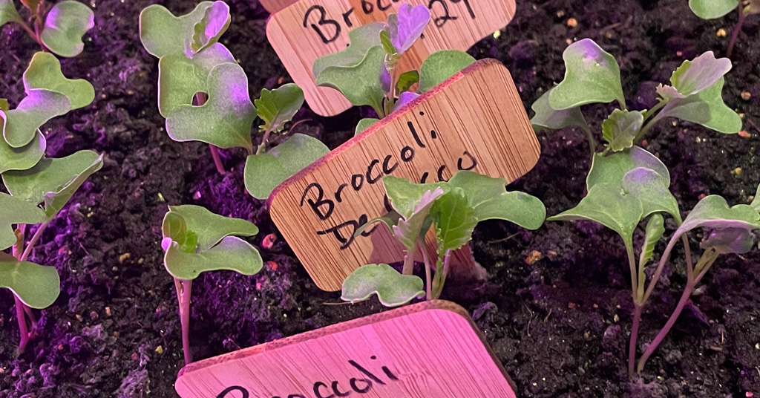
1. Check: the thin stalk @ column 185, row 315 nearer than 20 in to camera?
Yes
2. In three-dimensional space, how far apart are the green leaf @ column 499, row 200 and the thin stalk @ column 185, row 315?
Around 2.9 in
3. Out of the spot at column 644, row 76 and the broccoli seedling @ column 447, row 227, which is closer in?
The broccoli seedling @ column 447, row 227
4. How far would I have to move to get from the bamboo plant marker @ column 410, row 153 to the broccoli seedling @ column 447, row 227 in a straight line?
Around 1.0 in
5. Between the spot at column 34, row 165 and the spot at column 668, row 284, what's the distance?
Around 5.9 in
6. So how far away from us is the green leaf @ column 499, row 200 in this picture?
Around 8.0 in
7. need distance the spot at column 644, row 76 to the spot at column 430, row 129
Around 3.5 in
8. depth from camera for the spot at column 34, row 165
Around 9.0 in
